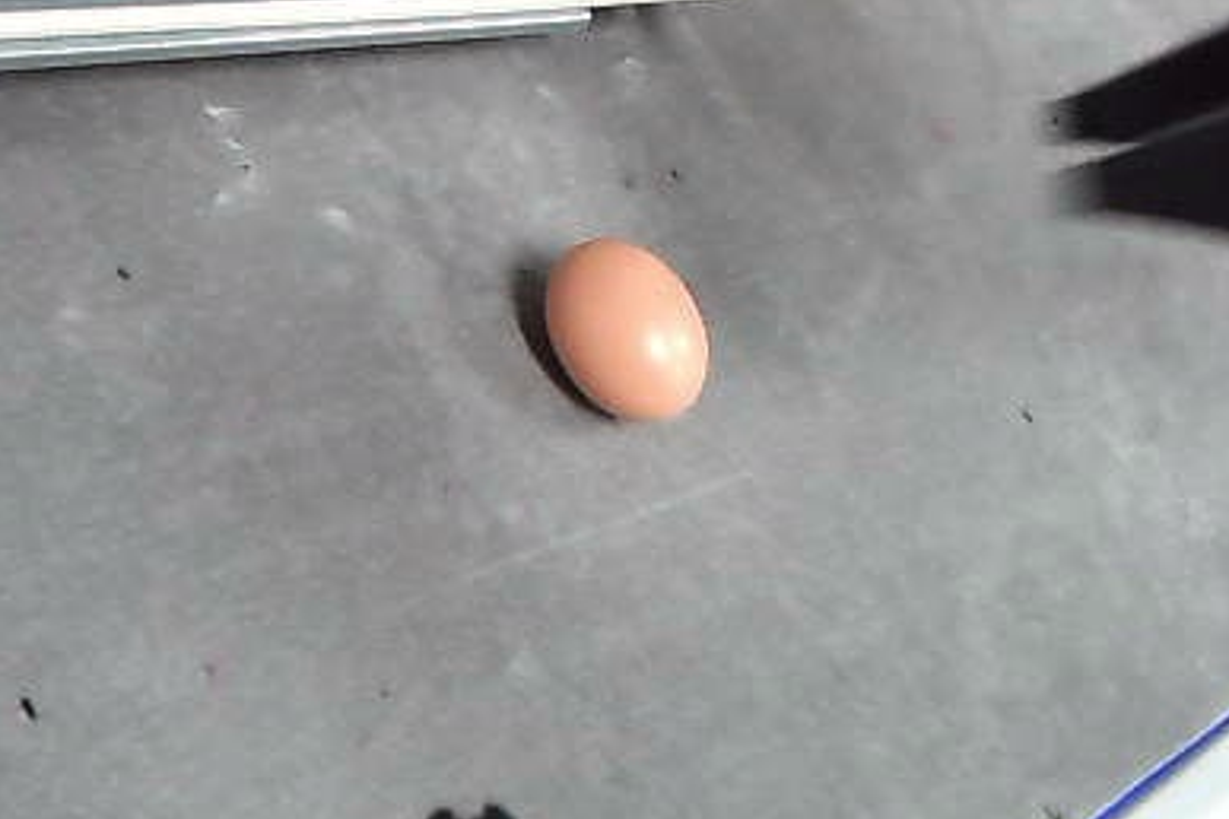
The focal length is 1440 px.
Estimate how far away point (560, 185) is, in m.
0.480
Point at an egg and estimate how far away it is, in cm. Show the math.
Position in the image: (630, 328)
Edges: (627, 242), (627, 420)
Span in the image = 420 − 242 = 178 px
True span ≈ 5.5 cm
Distance = focal length × true span / span in the image = 1440 × 5.5 / 178 = 44.5 cm
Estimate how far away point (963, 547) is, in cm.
49.7
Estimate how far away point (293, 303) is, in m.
0.404
